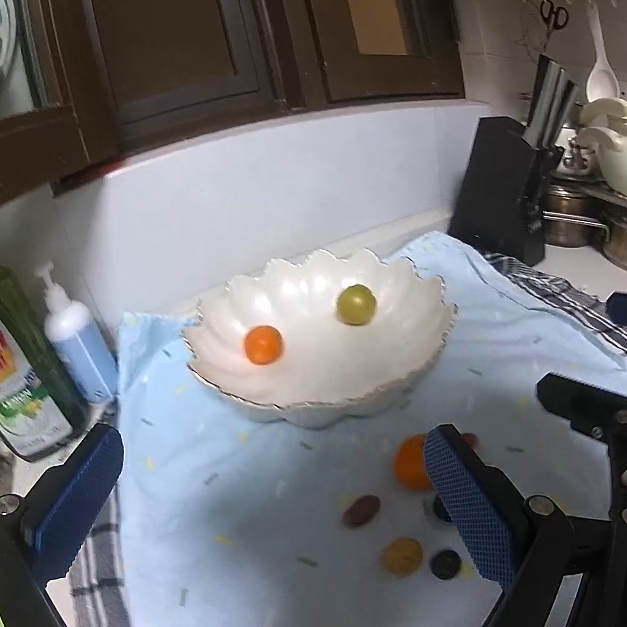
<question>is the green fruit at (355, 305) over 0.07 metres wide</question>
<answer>No.</answer>
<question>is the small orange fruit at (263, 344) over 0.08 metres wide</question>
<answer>No.</answer>
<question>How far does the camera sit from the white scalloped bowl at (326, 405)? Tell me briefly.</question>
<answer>In this image, the depth of the white scalloped bowl at (326, 405) is roughly 0.271 metres.</answer>
